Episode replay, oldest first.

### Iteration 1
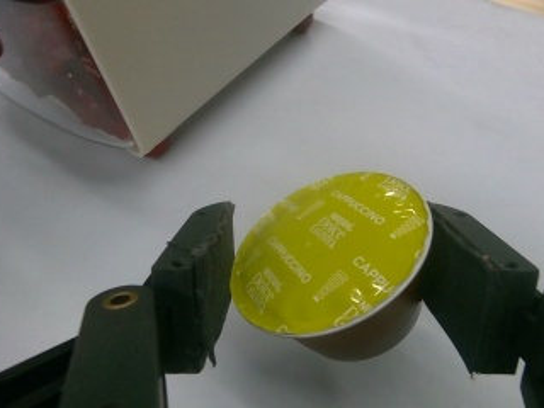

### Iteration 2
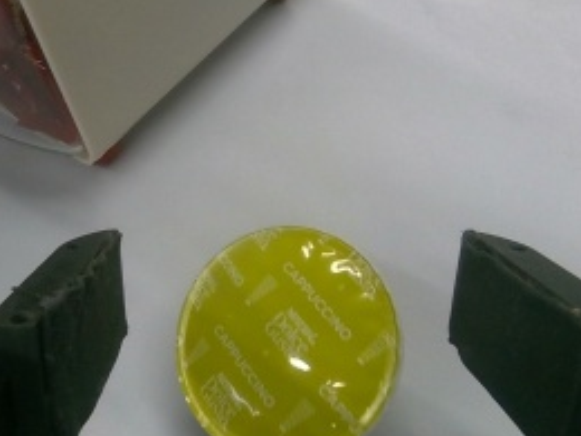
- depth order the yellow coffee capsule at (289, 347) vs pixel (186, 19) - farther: pixel (186, 19)
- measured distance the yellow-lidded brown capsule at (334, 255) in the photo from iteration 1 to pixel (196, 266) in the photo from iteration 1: 30 mm
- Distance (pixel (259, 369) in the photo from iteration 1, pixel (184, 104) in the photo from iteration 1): 110 mm
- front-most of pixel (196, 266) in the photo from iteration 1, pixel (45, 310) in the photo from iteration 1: pixel (196, 266) in the photo from iteration 1
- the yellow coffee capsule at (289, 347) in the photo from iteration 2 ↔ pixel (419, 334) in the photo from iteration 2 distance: 55 mm
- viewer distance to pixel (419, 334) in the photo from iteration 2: 149 mm
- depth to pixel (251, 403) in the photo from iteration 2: 108 mm
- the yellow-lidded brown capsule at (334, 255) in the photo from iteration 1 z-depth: 83 mm
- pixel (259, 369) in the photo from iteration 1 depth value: 125 mm
